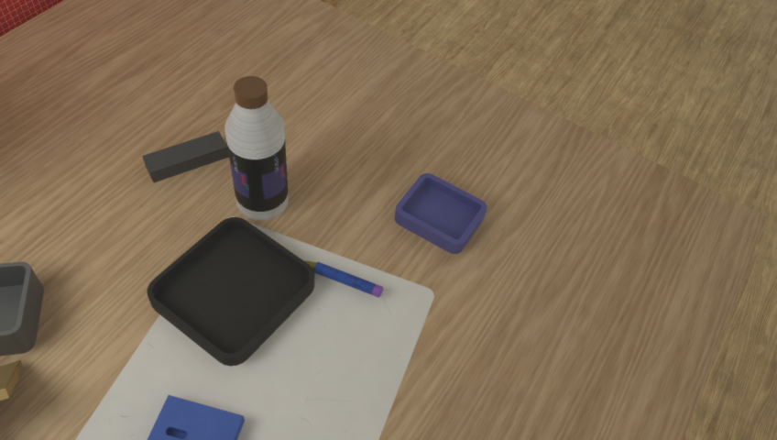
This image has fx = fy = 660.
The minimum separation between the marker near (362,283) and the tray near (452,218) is 8.0 cm.
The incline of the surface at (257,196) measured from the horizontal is 90 deg.
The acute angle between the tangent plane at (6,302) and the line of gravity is 90 deg.
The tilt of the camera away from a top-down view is 37 deg.
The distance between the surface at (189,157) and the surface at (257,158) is 13.8 cm.
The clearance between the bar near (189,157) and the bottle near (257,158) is 4.6 cm.
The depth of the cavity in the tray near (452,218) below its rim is 1.2 cm.
